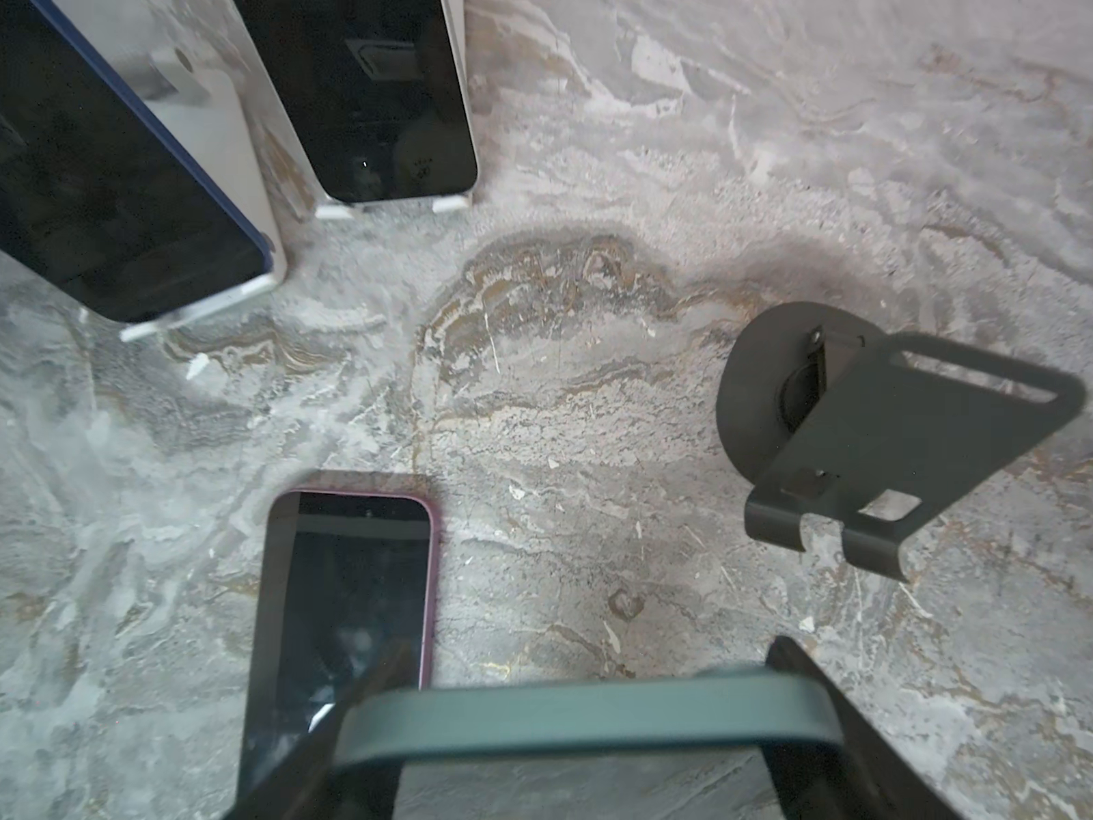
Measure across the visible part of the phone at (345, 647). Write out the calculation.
Physical span ≈ 7.3 cm
Edge pixels: (254, 638), (431, 657)
Span in the image = √((431 − 254)² + (657 − 638)²) = 178 px
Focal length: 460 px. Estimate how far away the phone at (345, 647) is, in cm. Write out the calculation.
Depth = focal length × physical span / span in the image = 460 × 7.3 / 178 = 18.9 cm
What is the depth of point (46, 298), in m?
0.218
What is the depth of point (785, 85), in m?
0.220
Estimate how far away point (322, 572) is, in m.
0.188
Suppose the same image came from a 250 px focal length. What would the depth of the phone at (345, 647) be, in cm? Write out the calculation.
Depth = focal length × physical span / span in the image = 250 × 7.3 / 178 = 10.3 cm
